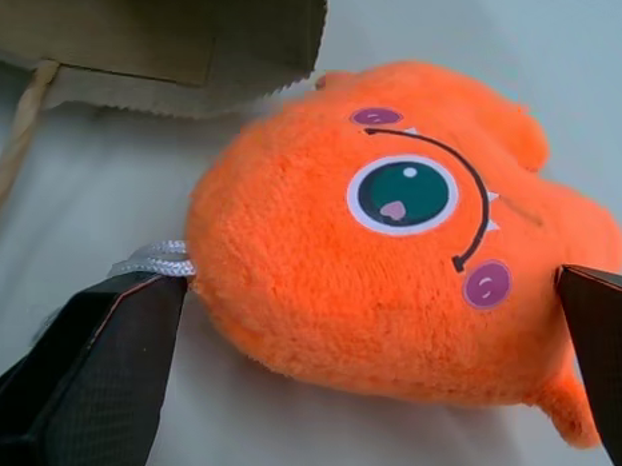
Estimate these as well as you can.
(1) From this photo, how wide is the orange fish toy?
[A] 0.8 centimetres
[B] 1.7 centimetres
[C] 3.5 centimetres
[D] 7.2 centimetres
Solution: [D]
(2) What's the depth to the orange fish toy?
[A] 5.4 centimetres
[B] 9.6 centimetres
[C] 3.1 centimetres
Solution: [B]
